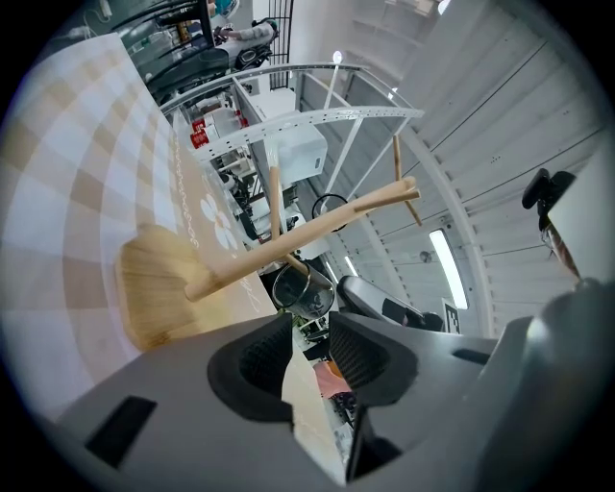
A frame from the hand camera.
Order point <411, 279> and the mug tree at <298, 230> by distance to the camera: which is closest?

the mug tree at <298, 230>

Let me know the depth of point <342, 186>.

around 163 cm

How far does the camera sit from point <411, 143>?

around 132 cm

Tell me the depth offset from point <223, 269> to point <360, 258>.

around 409 cm

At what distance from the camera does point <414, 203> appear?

around 186 cm

